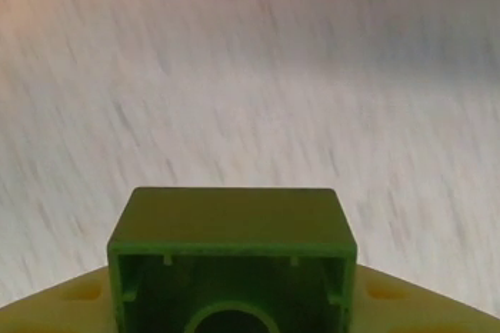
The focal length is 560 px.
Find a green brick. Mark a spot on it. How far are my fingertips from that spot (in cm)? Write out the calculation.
Where the fingertips would meet: pixel (236, 296), depth ~ 9.3 cm
Green brick: pixel (233, 279), depth ~ 8.2 cm
Forward = object depth - fingertip depth = 8.2 - 9.3 = -1.1 cm
Right of the fingertips ~ -0.1 cm
Down from the fingertips ~ -0.7 cm
Total distance = sqrt(forward**2 + right**2 + down**2) = sqrt((-1.1)**2 + (-0.1)**2 + (-0.7)**2) = 1.3 cm
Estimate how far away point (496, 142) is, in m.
0.185
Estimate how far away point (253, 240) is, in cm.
7.5
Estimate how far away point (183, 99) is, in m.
0.210
